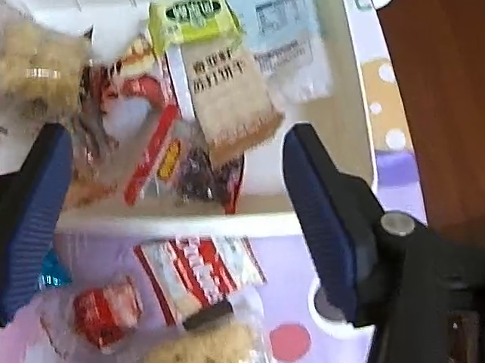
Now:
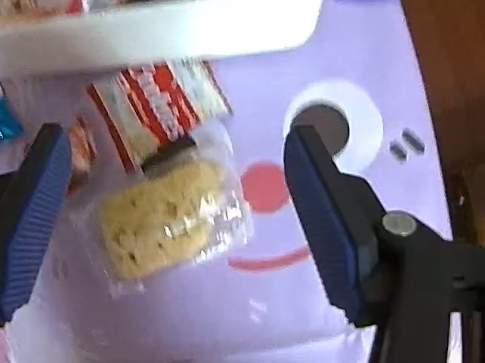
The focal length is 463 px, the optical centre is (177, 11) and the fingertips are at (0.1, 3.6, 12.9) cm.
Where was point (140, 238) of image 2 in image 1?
out of view
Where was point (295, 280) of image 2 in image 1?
out of view
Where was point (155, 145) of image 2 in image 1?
[196, 307]
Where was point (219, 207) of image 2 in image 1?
out of view
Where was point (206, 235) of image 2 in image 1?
out of view
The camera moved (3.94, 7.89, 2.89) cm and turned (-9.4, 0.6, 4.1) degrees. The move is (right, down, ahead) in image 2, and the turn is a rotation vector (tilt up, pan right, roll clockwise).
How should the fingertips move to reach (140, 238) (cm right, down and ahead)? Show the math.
Match in image 1: out of view, so can't triangulate
Estimated depth ≈ 25.0 cm
Right of the camera ≈ -2.2 cm
Down from the camera ≈ 13.5 cm
From the fingertips = (right, down, depth) − fingertips = (-2.2, 13.5, 25.0) − (0.1, 3.6, 12.9) = (-2.3, 9.9, 12.1) cm
Between the fingers? no
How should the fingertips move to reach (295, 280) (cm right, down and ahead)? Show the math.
Match in image 1: out of view, so can't triangulate
Estimated depth ≈ 24.9 cm
Right of the camera ≈ 7.4 cm
Down from the camera ≈ 16.9 cm
From the fingertips = (right, down, depth) − fingertips = (7.4, 16.9, 24.9) − (0.1, 3.6, 12.9) = (7.3, 13.3, 12.0) cm
Between the fingers? no
